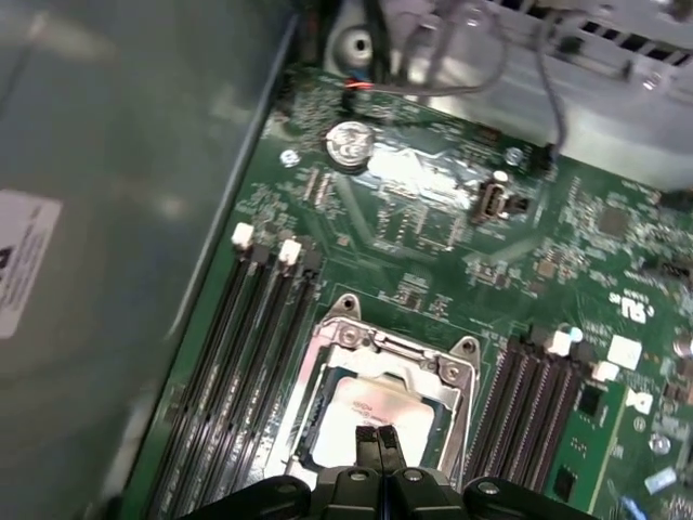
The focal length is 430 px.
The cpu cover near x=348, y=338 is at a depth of 182 mm.
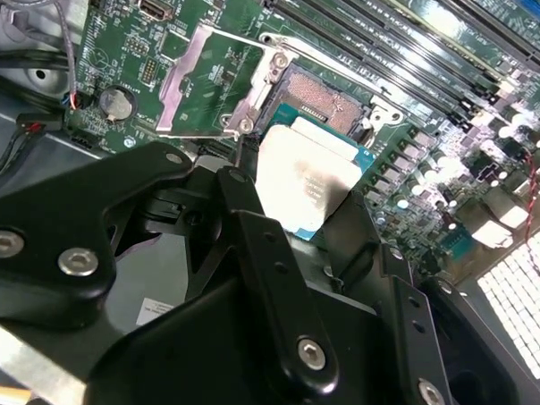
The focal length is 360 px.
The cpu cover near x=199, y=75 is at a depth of 216 mm.
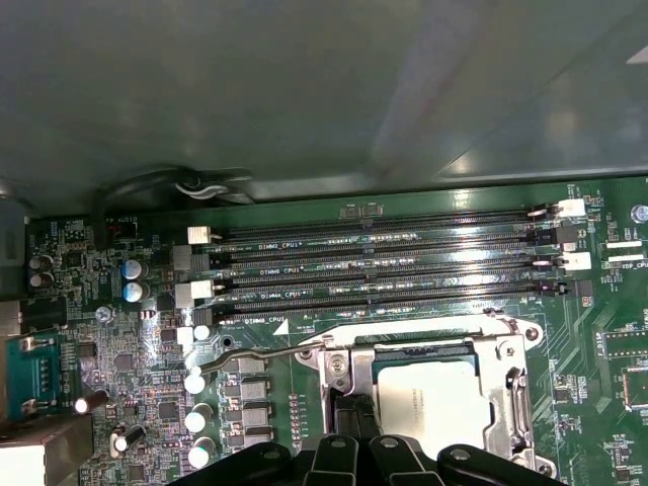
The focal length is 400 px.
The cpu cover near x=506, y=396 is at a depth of 159 mm.
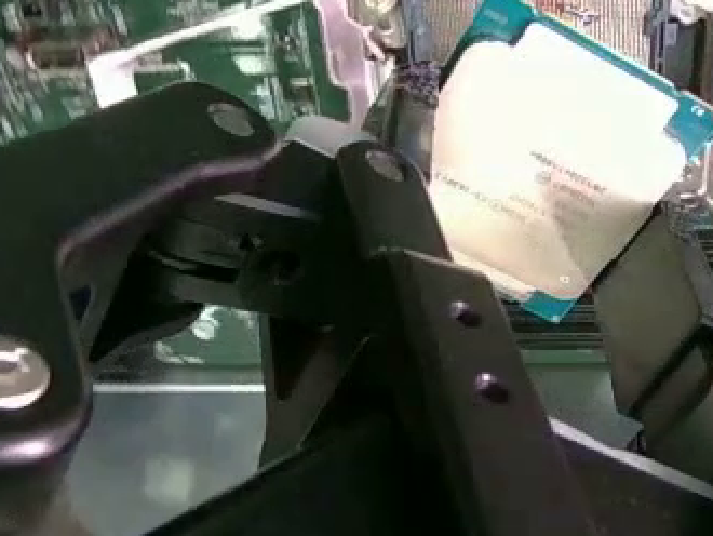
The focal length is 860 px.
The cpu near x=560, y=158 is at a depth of 146 mm.
